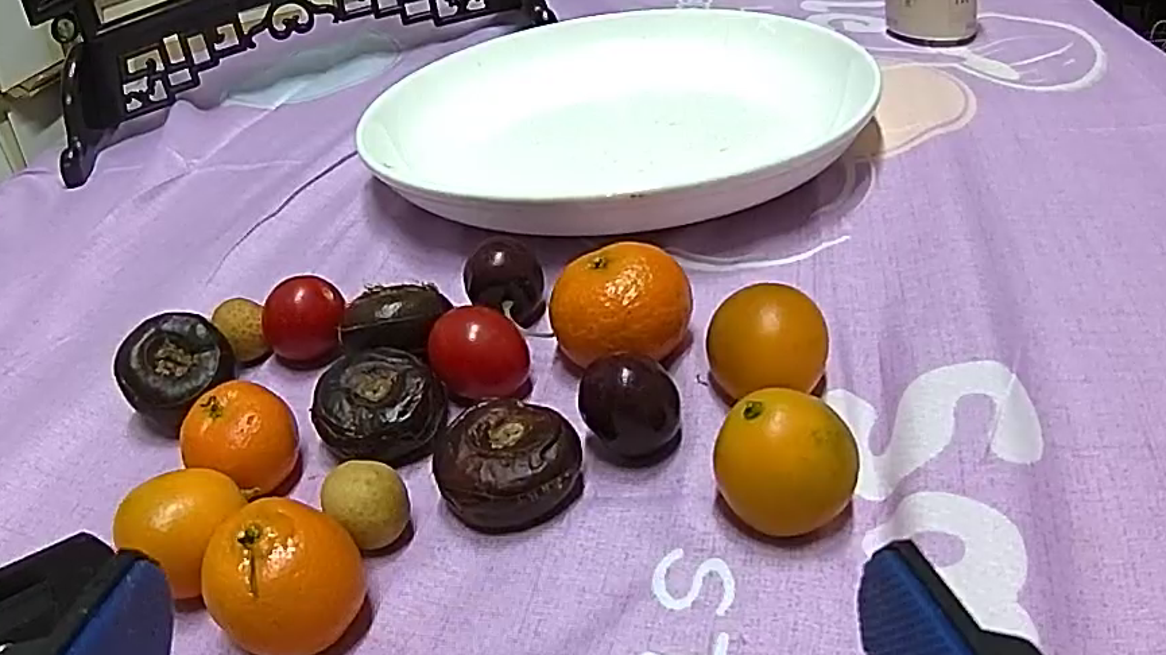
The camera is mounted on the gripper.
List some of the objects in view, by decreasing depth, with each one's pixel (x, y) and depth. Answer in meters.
white oval plate: [628, 120]; 0.420 m
red cherry tomato: [302, 314]; 0.287 m
red cherry tomato: [477, 352]; 0.255 m

